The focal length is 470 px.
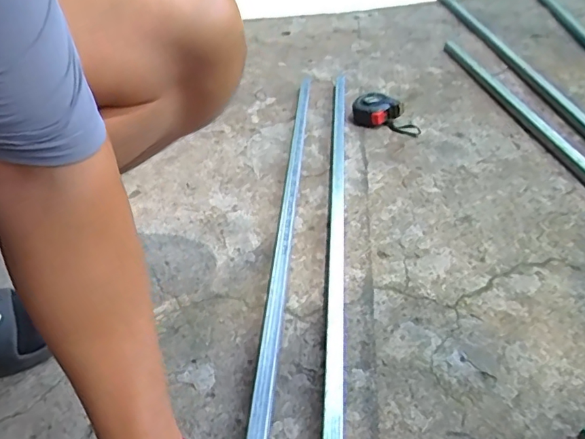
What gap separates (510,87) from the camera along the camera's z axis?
41.03 inches

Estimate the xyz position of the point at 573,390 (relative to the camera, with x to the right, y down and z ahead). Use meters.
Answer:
(0.299, 0.182, 0.497)

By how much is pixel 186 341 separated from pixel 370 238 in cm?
29.8

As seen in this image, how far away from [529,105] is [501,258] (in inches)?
17.23

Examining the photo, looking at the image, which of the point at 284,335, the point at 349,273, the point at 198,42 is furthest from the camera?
the point at 349,273

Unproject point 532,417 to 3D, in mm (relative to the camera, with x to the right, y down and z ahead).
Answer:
(245, 202, 478)

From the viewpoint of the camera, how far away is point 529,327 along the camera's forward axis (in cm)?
56.0

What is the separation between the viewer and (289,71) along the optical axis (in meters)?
1.126

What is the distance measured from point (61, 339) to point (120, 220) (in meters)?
0.091

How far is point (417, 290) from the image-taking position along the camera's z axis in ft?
2.001

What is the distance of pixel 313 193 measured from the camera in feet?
2.537

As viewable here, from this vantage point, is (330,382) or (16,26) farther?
(330,382)

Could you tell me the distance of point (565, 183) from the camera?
0.751m

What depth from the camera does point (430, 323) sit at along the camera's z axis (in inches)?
22.44

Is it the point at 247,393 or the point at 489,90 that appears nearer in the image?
the point at 247,393

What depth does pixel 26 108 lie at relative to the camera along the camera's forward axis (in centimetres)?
26.0

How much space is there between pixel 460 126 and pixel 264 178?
0.409 m

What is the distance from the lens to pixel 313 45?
124.7 centimetres

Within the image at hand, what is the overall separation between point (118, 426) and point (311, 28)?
122.7 centimetres

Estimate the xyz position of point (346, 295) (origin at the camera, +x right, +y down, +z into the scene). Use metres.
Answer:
(0.070, 0.099, 0.608)

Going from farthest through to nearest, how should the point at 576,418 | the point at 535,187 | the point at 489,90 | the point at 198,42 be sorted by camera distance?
1. the point at 489,90
2. the point at 535,187
3. the point at 576,418
4. the point at 198,42

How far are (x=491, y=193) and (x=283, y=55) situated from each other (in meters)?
0.675

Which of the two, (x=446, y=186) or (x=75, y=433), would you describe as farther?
(x=446, y=186)
